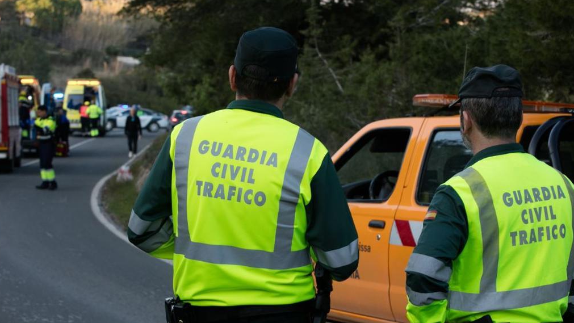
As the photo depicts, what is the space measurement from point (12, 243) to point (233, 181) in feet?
31.3

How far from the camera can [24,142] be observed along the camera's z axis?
1155 inches

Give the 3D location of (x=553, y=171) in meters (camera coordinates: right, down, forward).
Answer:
(1.01, 0.04, 3.20)

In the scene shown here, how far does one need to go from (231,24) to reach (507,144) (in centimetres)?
1684

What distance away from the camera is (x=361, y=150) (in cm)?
653

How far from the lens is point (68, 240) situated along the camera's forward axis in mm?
12175

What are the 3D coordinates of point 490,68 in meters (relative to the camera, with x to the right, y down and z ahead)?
(0.76, -0.34, 3.15)

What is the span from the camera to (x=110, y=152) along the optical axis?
3212cm

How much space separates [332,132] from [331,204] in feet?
36.0

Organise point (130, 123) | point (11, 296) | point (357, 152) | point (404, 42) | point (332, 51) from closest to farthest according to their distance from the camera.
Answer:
point (357, 152)
point (11, 296)
point (404, 42)
point (332, 51)
point (130, 123)

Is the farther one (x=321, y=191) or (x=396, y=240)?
(x=396, y=240)

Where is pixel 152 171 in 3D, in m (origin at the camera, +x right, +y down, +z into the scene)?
(-0.50, 0.04, 3.16)

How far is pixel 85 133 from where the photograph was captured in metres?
44.9

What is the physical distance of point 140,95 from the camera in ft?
238

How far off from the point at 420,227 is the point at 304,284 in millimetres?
2444

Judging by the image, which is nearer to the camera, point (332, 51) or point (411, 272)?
point (411, 272)

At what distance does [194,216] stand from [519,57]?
7406mm

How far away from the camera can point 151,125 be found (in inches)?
2120

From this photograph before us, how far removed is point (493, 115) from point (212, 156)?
1.03 meters

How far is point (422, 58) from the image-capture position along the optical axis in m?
12.9

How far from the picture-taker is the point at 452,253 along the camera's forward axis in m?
2.92

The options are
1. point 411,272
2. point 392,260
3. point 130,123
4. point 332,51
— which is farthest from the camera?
point 130,123

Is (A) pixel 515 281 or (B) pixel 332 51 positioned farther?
(B) pixel 332 51
